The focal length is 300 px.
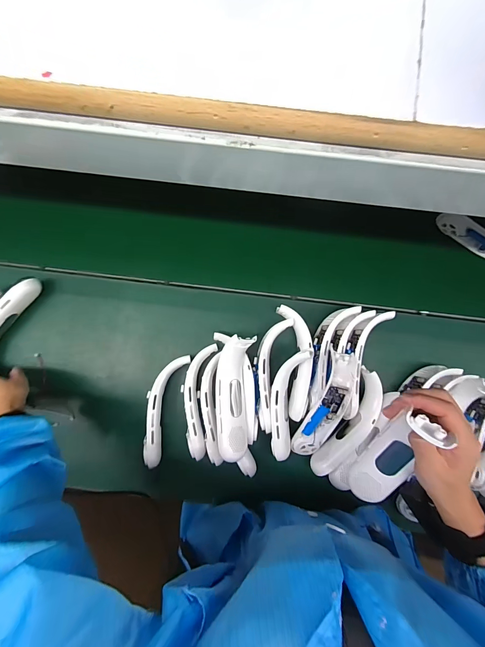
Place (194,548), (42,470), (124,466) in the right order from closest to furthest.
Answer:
(42,470) < (194,548) < (124,466)

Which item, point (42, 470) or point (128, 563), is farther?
point (128, 563)

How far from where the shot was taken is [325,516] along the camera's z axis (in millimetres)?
482

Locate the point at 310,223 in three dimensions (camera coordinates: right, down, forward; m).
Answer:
(0.174, -0.256, 0.776)

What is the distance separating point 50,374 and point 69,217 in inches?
14.65

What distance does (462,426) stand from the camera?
28.0 cm

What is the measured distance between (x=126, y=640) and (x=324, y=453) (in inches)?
14.56

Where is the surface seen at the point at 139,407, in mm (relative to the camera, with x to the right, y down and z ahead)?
(-192, 157, 564)

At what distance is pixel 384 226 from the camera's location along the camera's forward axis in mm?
663

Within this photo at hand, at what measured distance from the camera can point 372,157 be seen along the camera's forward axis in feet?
0.45

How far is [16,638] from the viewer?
0.677ft

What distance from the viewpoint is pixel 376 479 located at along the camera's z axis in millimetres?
364

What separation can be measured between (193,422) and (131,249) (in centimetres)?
53.1

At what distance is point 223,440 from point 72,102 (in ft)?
1.46

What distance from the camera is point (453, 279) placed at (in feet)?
2.01

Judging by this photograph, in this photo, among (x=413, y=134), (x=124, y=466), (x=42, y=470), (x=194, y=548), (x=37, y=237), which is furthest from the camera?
(x=37, y=237)

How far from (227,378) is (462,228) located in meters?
0.49

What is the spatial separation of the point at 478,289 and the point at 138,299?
660 millimetres

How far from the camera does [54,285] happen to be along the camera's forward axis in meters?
0.56

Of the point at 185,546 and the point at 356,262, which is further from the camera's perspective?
the point at 356,262

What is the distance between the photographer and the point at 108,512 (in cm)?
52.5

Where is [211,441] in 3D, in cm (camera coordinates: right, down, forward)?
(-5.2, 19.8, 51.1)
